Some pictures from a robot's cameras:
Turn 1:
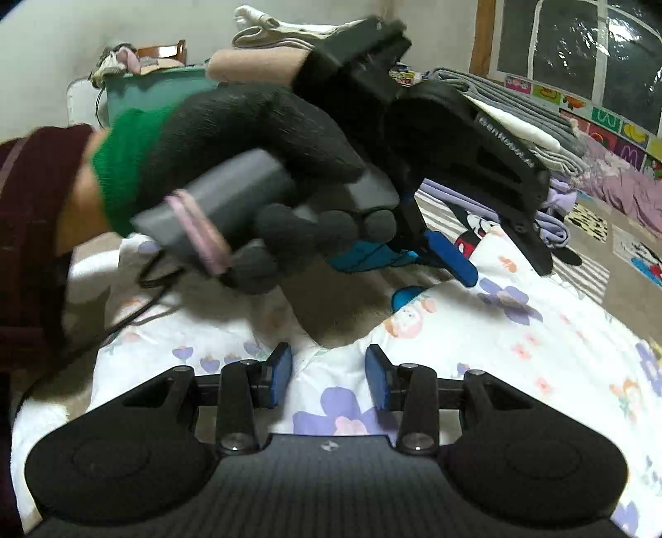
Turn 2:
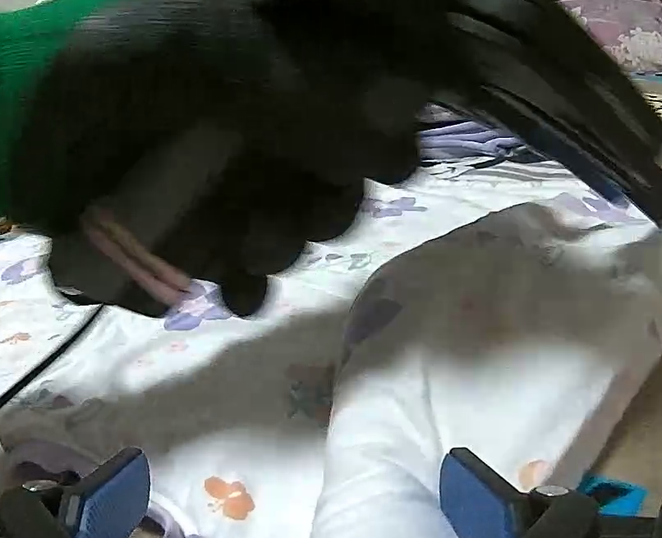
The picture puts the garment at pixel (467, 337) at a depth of 19 cm.
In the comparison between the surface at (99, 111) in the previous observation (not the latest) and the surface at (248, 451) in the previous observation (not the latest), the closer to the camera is the surface at (248, 451) in the previous observation (not the latest).
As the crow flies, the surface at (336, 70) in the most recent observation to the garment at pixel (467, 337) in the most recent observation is 9 cm.
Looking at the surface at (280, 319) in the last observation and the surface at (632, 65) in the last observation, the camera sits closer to the surface at (280, 319) in the last observation.
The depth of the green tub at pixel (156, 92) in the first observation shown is 83 cm.
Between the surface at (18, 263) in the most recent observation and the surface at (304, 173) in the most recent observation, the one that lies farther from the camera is the surface at (18, 263) in the most recent observation.
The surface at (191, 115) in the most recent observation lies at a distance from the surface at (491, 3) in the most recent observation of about 8 cm.
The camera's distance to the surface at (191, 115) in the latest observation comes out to 15 cm.
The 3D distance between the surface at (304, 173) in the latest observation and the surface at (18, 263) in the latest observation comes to 34 cm.
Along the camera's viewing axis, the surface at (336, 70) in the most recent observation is 15 cm out.
